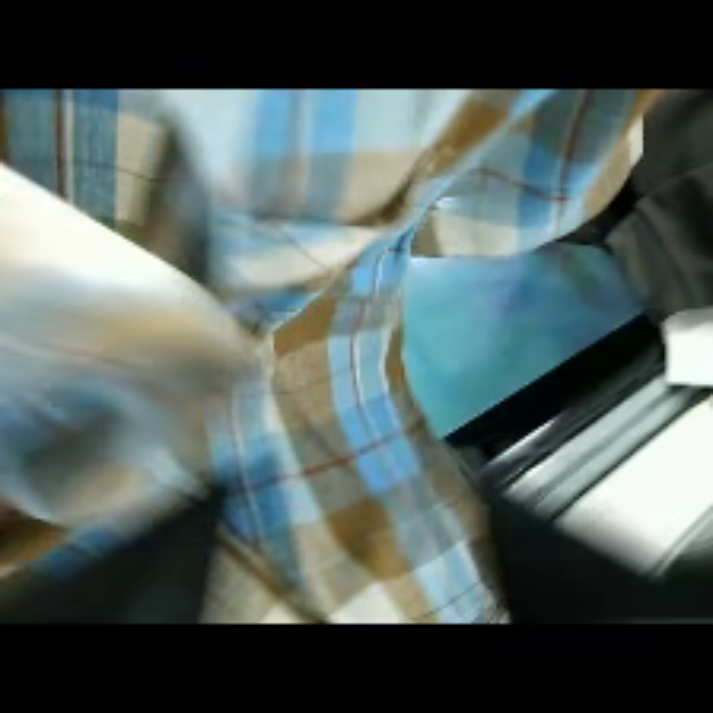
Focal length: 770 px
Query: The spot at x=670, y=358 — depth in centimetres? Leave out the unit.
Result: 72.1
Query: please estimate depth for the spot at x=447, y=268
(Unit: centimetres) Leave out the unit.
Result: 64.6
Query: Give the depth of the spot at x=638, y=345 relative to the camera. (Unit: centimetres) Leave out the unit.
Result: 71.6
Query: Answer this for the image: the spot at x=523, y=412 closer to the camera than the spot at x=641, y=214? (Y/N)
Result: Y
